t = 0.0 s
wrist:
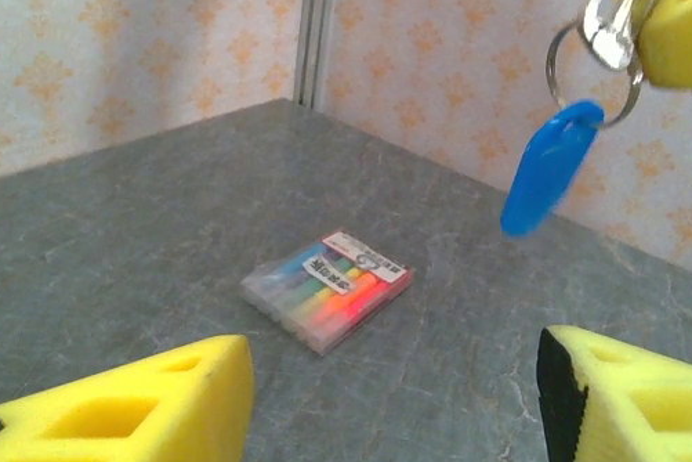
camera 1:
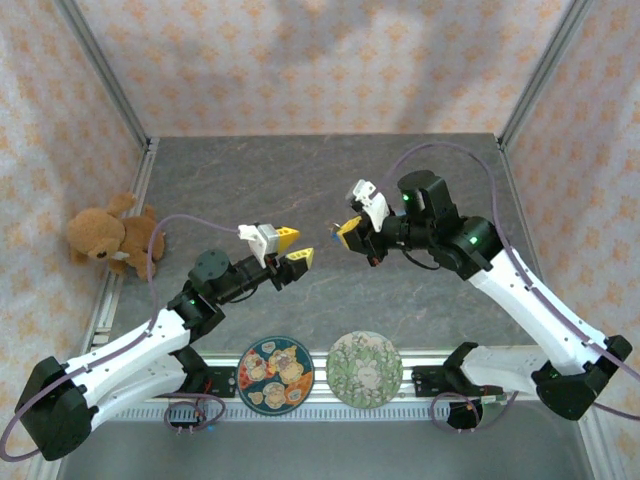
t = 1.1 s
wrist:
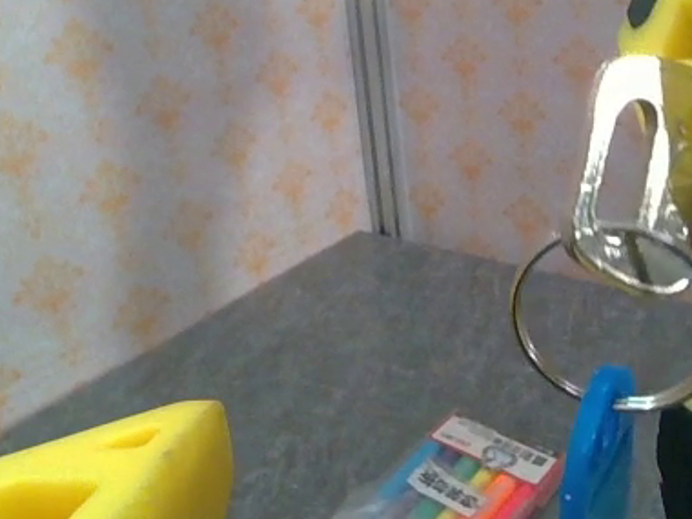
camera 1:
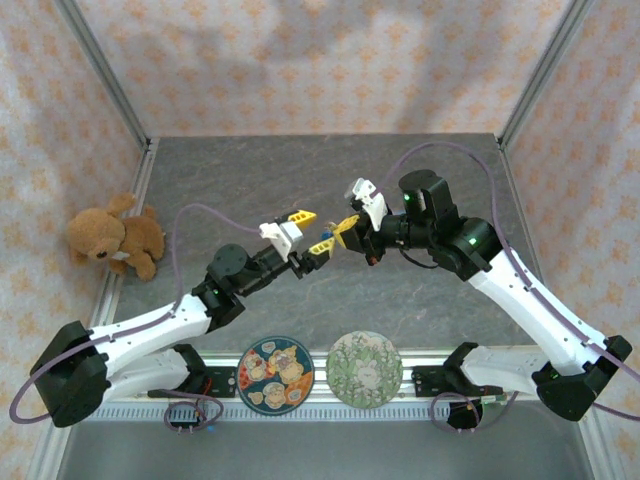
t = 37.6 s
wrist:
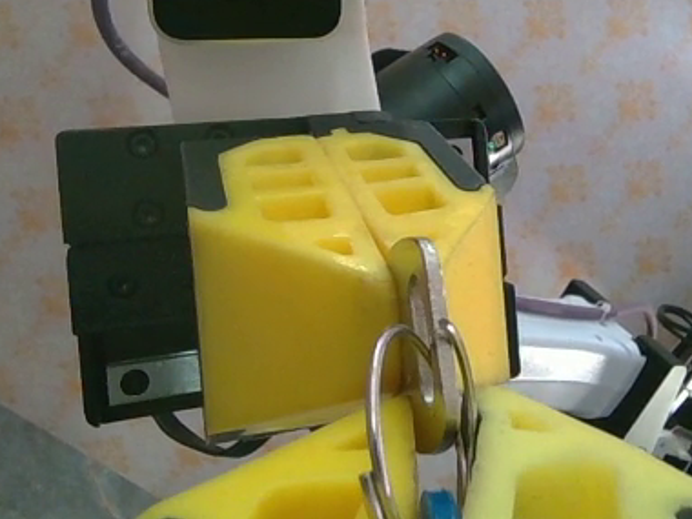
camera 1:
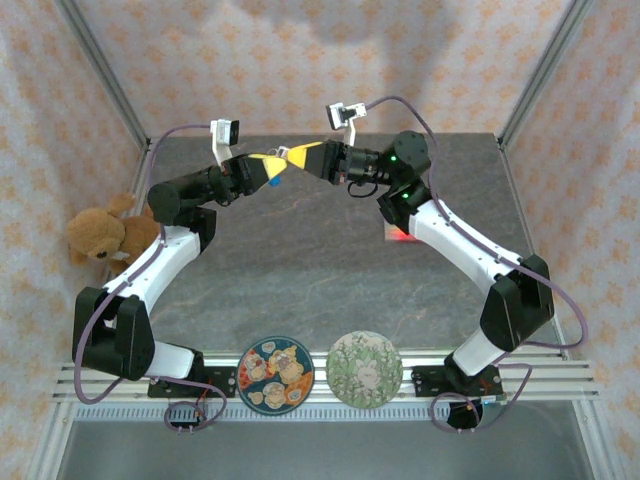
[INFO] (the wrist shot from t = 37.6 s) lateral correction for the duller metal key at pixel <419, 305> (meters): 0.004 left
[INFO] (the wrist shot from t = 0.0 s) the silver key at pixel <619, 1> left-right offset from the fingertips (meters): 0.043 right
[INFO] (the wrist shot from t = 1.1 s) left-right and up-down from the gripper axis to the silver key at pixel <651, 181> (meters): 0.021 right / 0.037 up
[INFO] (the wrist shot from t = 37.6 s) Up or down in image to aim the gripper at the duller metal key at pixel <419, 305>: up
